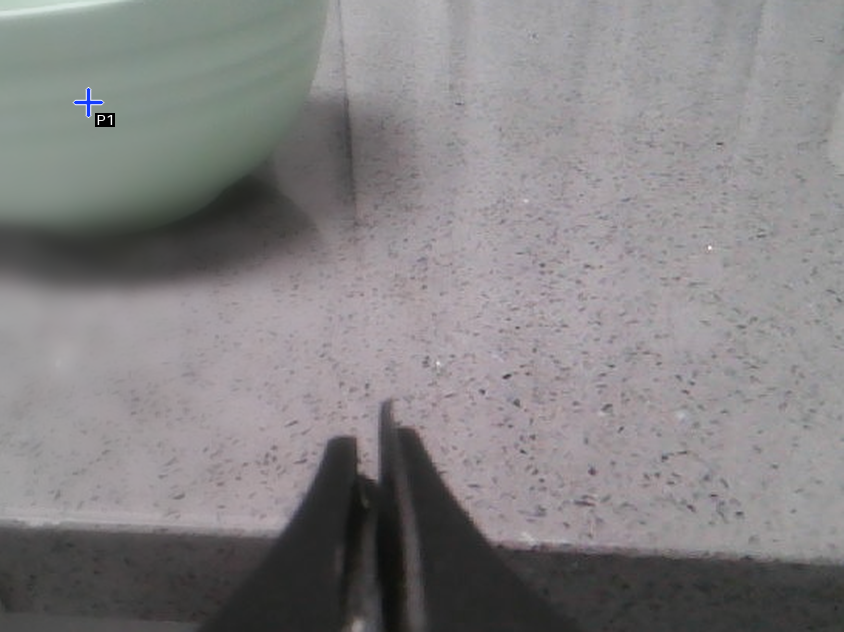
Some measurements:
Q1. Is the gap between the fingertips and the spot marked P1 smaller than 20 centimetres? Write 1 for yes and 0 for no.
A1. 1

